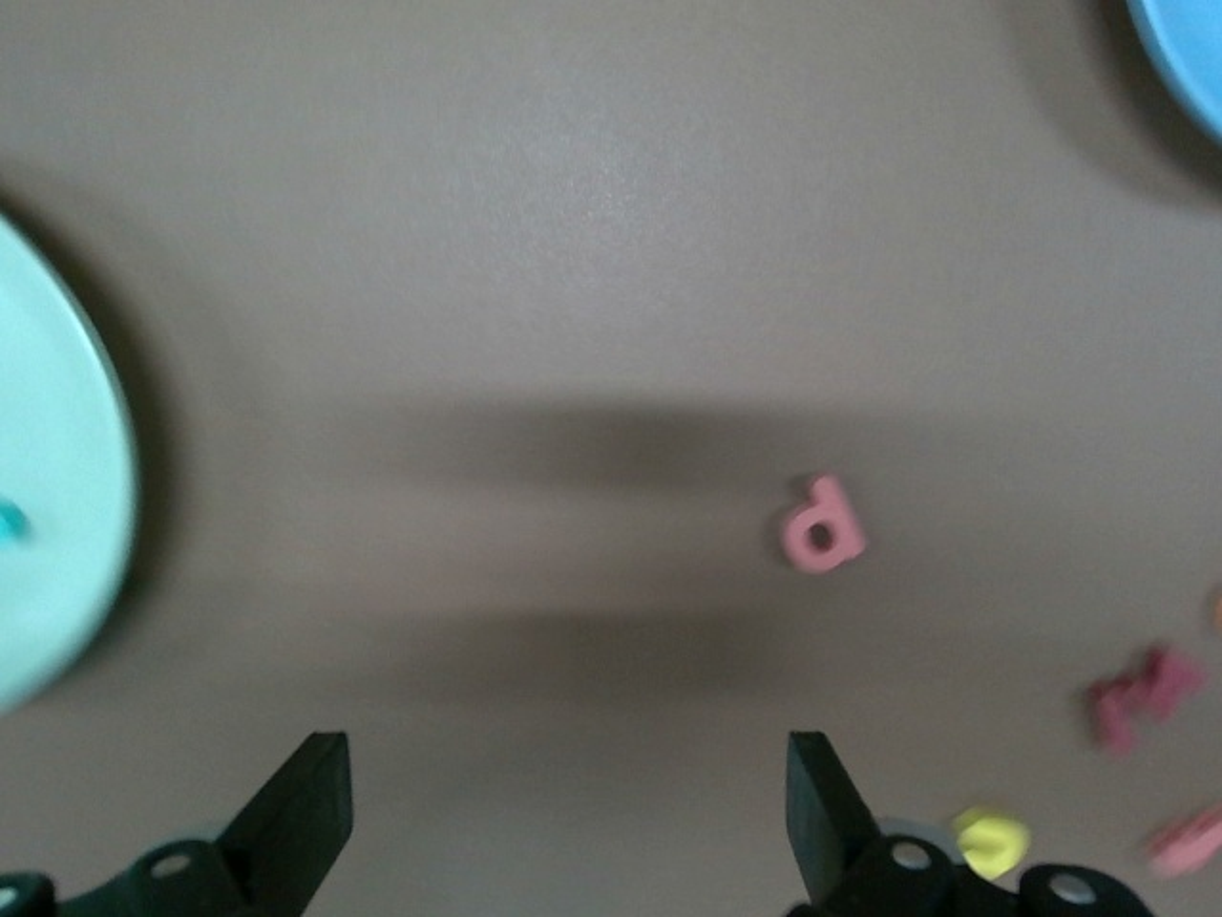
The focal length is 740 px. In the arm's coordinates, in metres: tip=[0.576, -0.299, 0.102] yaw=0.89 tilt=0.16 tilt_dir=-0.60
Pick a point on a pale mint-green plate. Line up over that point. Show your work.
Pale mint-green plate: at (65, 425)
Spot straight below the gripper: (584, 566)
Gap right in the picture ≈ -0.172 m
Gap up in the picture ≈ 0.058 m
Picture right, in the arm's axes = (cos(yaw), sin(yaw)) = (cos(0.89), sin(0.89)) = (0.629, 0.777)
Picture up, in the arm's axes = (-sin(yaw), cos(yaw)) = (-0.777, 0.629)
Move = gap right · picture right + gap up · picture up = -0.172 · (0.629, 0.777) + 0.058 · (-0.777, 0.629) = (-0.153, -0.097) m
Goal = tip + move = (0.576, -0.299) + (-0.153, -0.097) = (0.423, -0.396) m
Distance to move = √((-0.153)² + (-0.097)²) = 0.181 m
Lined up already (within 0.02 m)? 0.181 ≥ 0.02, so no
